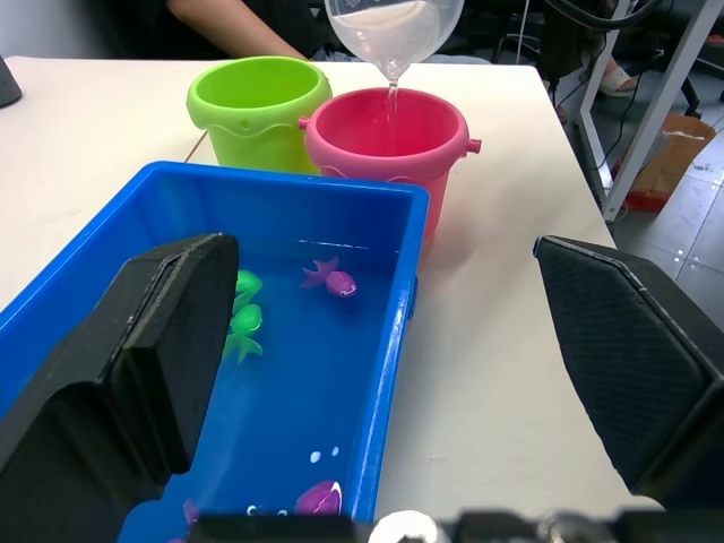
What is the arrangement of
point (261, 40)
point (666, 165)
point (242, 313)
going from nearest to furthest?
point (242, 313) < point (261, 40) < point (666, 165)

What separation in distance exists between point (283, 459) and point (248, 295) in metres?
0.114

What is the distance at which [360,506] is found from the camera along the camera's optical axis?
150 millimetres

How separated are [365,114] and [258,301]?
6.64 inches

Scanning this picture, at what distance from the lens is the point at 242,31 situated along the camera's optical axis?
2.771 feet

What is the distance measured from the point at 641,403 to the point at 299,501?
182 millimetres

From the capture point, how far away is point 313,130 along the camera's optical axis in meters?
0.305

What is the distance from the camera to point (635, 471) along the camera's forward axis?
69 millimetres

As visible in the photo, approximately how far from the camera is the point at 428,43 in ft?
0.957

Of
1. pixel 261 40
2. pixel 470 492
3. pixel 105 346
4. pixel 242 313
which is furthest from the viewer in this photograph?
pixel 261 40

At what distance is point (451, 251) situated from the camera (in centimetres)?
34.5

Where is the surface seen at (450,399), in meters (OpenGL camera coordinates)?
(0.052, -0.074, -0.255)

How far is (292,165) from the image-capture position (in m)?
0.363

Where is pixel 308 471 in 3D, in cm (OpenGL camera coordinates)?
(-2.6, -10.1, -22.3)

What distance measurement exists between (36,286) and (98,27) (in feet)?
3.130

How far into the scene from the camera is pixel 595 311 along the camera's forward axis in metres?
0.078

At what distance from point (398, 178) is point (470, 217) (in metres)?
0.116

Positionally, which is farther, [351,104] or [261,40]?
[261,40]

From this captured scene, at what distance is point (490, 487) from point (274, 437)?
113mm

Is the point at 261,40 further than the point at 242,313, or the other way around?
the point at 261,40

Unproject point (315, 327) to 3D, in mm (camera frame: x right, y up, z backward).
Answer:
(-29, -36, -283)

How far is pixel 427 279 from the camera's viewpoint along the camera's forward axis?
1.059 feet

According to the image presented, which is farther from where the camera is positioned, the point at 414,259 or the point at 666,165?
the point at 666,165
